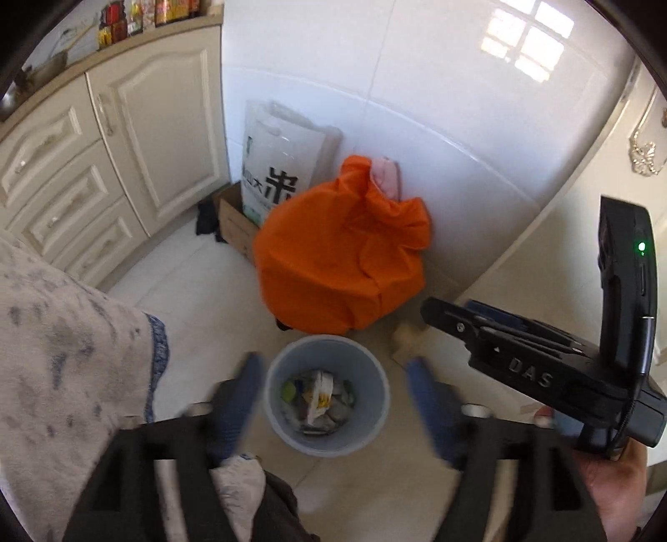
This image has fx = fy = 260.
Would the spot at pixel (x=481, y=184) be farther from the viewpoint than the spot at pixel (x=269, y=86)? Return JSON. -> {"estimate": false}
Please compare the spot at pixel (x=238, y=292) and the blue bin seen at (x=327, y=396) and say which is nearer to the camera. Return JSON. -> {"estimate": "blue bin seen at (x=327, y=396)"}
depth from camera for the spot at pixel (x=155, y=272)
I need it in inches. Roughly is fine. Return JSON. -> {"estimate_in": 32}
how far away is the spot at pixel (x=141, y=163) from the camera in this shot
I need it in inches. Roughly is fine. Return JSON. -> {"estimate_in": 22}
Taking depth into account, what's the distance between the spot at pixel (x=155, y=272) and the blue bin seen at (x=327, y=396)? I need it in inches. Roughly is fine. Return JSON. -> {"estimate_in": 29}
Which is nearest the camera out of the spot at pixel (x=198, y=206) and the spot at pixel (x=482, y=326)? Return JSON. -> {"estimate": "spot at pixel (x=482, y=326)"}
